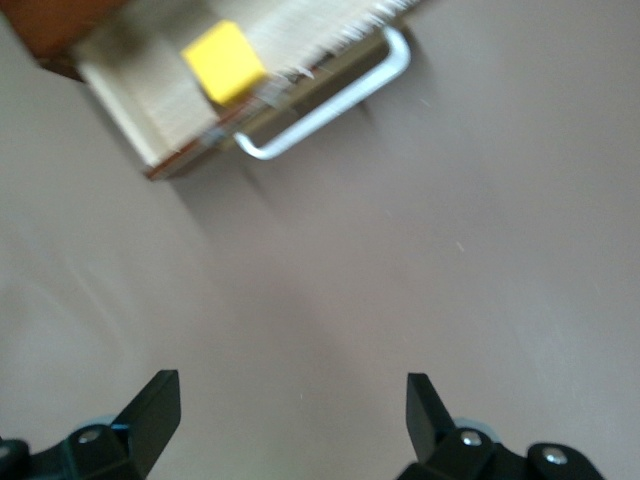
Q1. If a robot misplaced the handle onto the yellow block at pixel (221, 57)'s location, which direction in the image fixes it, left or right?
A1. Right

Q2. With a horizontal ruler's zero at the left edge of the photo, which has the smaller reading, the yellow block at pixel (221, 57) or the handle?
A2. The yellow block

